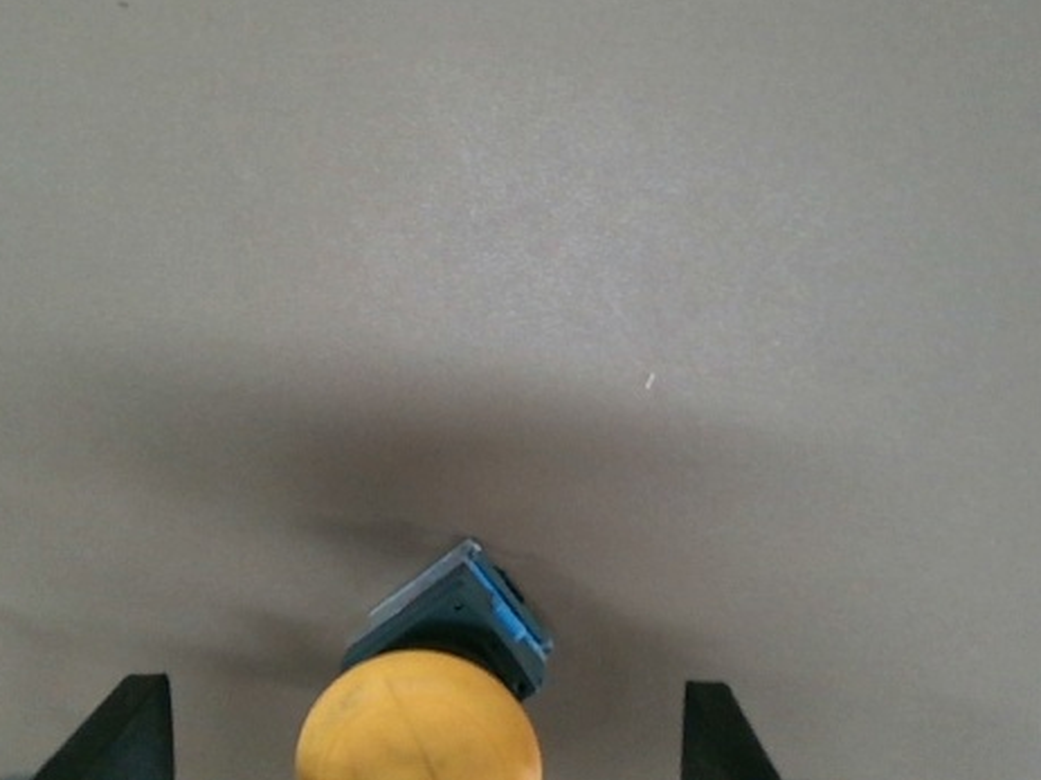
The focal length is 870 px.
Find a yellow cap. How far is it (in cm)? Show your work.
Location: (421, 763)
Edges: (297, 772), (540, 772)
Size in pixels = 540 - 297 = 243 px
Actual size ~ 3.8 cm
Depth = focal length * actual size / size in pixels = 870 * 3.8 / 243 = 13.6 cm
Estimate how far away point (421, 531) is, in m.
0.21
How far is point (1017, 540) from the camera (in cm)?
20.7
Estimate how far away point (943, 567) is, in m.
0.21
